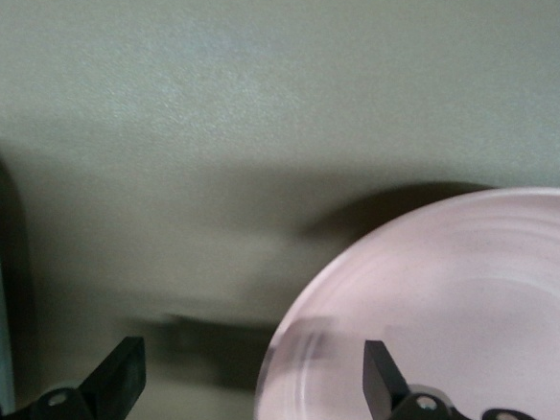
From the viewpoint of this photo, the point at (541,268) is 154 millimeters away.
In camera coordinates, the point at (533,312) has a depth of 158 millimeters.
The image puts the point at (490,227) at a depth of 150 millimeters.
The distance from the camera to the point at (466,412) is 167 millimeters.
Looking through the camera, the point at (134,128) is about 157 millimeters away.
From the viewpoint of this photo, the point at (342,136) is 154 millimeters away.
Looking through the camera, the point at (32,221) is about 166 millimeters away.
